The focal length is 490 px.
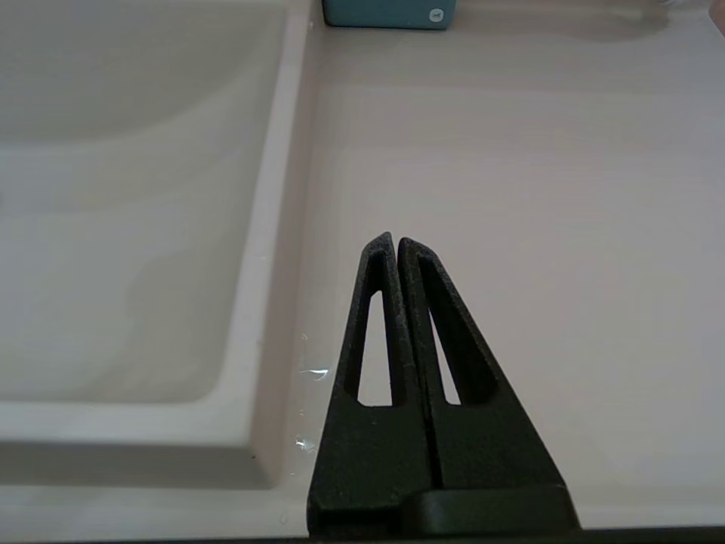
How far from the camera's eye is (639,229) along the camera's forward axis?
315 mm

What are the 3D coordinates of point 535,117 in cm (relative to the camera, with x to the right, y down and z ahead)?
(13.3, -11.9, 37.3)

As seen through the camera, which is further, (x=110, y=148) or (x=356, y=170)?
(x=110, y=148)

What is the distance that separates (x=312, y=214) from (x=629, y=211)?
21.2cm

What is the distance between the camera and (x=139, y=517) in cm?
22.9

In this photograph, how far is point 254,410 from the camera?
0.201 m

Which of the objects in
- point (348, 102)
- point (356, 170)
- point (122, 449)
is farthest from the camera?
point (348, 102)

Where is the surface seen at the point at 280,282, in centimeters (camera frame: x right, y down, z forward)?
(-4.3, 0.6, 25.4)

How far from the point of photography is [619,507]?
8.82 inches

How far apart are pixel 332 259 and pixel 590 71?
0.285m

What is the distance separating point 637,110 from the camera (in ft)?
1.243

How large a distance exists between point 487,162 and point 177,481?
27.6 cm

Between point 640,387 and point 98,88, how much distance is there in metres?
0.443

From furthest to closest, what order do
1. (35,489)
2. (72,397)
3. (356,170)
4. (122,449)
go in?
1. (356,170)
2. (72,397)
3. (35,489)
4. (122,449)

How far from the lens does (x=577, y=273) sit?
296 mm

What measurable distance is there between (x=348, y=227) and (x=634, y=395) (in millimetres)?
189

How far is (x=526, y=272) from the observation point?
29.6 centimetres

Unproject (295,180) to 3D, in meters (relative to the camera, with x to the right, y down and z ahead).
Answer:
(-0.041, -0.055, 0.297)

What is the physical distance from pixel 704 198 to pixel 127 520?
1.308 ft

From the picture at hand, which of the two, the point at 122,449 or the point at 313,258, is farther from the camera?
the point at 313,258

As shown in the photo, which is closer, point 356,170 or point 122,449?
point 122,449

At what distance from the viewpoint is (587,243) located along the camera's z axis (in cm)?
30.8

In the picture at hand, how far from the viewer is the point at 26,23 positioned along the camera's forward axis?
368mm
